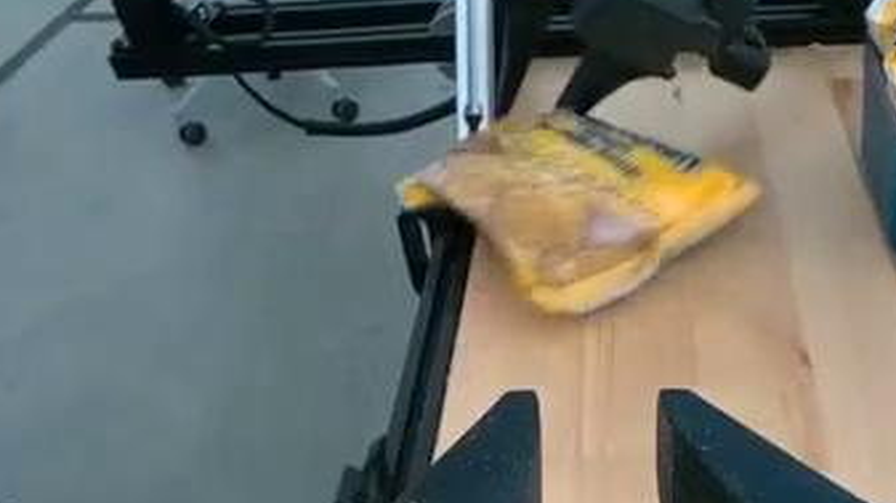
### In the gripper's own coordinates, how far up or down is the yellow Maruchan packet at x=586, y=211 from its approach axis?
down: 58 millimeters

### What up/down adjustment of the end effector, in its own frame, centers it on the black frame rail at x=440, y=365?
down: 112 millimeters

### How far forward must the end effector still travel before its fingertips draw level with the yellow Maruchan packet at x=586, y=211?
about 287 millimeters

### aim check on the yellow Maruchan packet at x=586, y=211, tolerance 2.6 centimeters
no

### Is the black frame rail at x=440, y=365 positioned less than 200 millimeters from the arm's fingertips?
no

